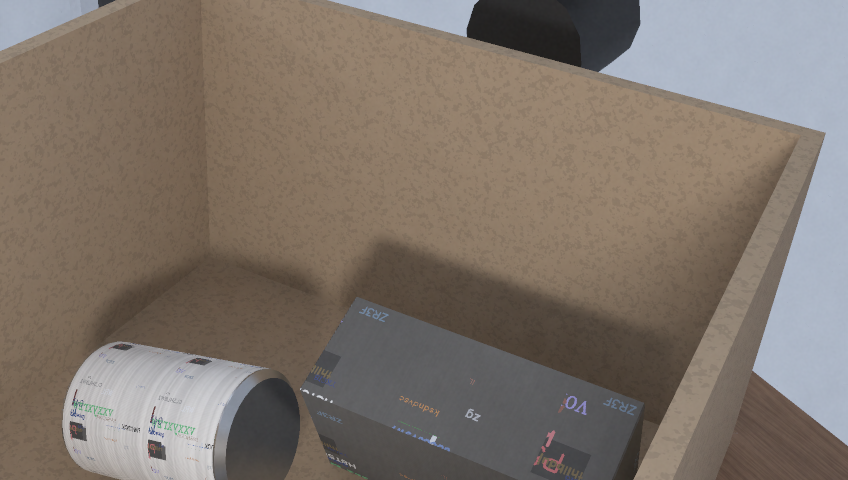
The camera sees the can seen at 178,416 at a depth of 55.3 cm.
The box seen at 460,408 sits 55.6 cm from the camera.
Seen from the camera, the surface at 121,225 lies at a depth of 70.2 cm.
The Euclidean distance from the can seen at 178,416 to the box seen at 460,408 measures 14.2 cm.
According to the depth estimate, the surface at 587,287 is 67.0 cm from the camera.
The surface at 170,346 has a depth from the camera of 72.3 cm.
